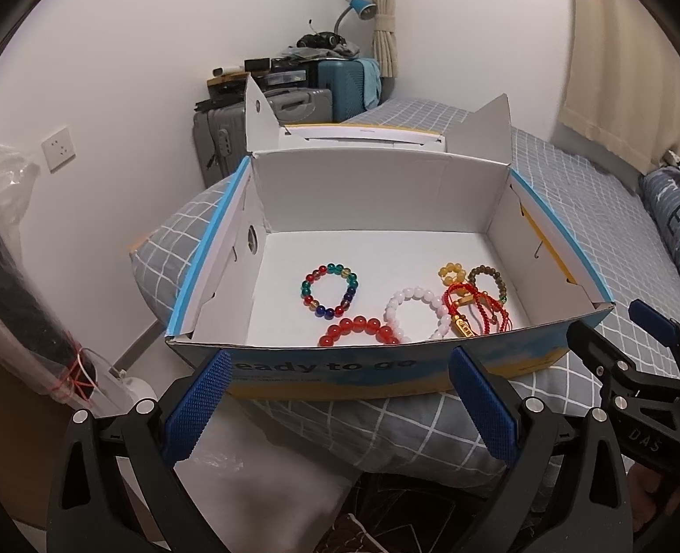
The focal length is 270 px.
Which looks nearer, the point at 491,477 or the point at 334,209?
the point at 491,477

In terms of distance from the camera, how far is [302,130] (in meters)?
0.478

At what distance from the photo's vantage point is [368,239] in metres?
0.354

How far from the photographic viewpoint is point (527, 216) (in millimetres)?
265

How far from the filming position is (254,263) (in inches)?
11.89

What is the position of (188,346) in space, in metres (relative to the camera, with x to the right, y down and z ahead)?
(-0.086, 0.040, 0.133)

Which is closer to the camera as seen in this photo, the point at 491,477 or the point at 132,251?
the point at 491,477

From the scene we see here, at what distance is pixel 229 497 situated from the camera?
1.754 feet

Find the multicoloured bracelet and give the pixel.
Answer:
(330, 291)

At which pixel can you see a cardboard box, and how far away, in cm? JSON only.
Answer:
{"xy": [385, 199], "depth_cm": 33.1}

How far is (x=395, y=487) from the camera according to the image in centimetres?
33.9

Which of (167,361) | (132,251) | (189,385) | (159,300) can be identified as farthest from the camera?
(167,361)

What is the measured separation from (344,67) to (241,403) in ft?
4.069

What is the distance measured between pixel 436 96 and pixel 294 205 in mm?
1213

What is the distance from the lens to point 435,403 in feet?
0.713

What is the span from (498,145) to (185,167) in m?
0.862

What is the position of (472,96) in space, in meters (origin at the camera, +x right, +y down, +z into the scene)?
(0.634, -0.865, 0.972)

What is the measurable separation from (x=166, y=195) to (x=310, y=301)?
0.732 m

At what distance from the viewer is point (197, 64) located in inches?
22.17
